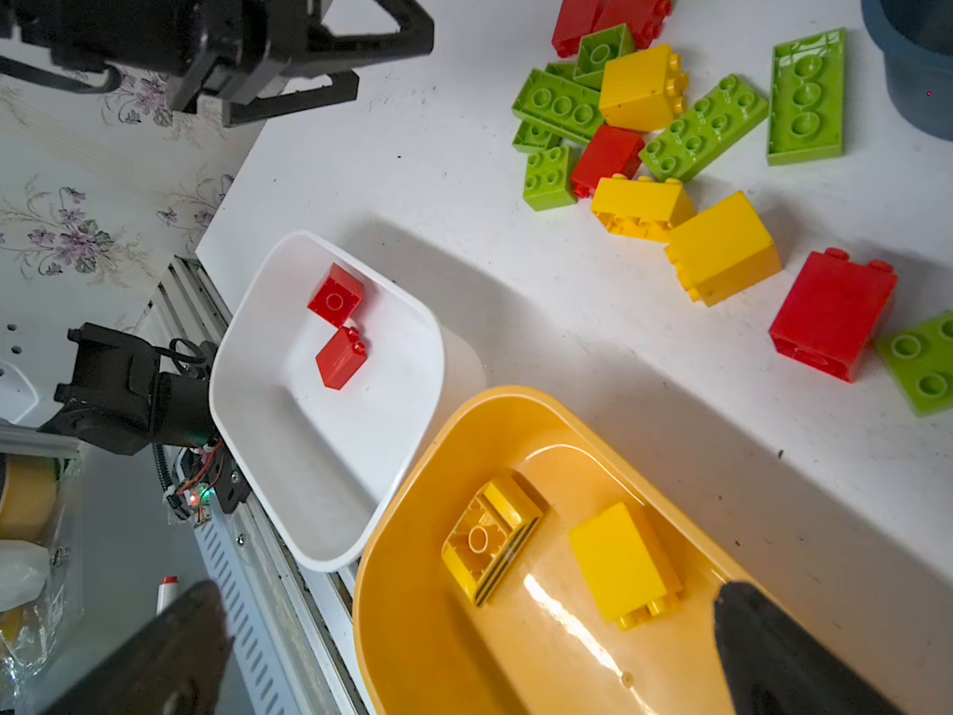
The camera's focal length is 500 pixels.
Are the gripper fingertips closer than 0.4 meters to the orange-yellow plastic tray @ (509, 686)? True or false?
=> true
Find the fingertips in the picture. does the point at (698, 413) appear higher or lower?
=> higher
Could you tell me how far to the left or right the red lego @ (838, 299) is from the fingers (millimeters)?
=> right 154 millimeters
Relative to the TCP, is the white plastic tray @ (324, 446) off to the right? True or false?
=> false
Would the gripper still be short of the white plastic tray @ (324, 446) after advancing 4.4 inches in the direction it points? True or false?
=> true
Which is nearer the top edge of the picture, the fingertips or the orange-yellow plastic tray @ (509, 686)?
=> the fingertips
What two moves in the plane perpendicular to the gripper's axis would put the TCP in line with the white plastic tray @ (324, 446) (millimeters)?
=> left 112 millimeters, down 185 millimeters
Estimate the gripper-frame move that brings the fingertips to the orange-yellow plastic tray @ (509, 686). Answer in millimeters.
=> right 25 millimeters, down 198 millimeters, forward 96 millimeters
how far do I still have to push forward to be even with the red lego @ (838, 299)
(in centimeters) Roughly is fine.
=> 12 centimeters
